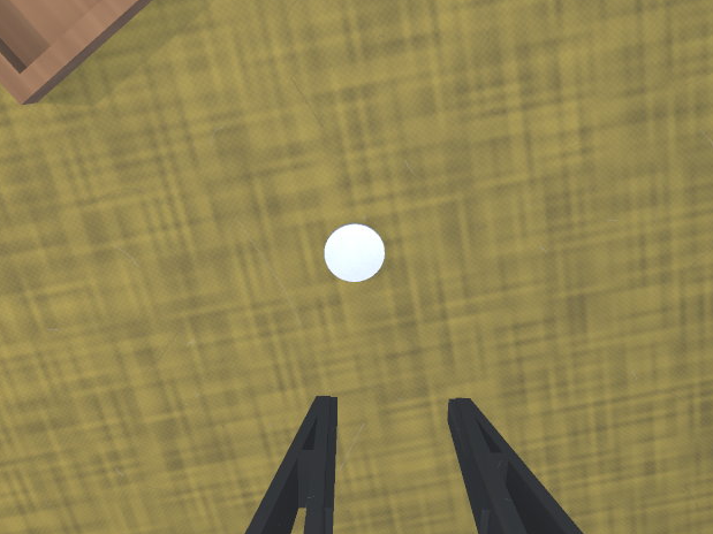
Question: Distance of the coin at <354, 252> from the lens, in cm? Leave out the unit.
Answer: 23.3

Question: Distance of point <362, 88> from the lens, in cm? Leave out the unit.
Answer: 21.6

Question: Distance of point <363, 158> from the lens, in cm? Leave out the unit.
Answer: 22.4

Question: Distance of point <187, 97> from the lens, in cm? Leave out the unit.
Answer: 21.5

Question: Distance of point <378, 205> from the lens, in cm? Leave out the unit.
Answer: 23.0

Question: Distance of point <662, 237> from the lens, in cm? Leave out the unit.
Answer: 23.9

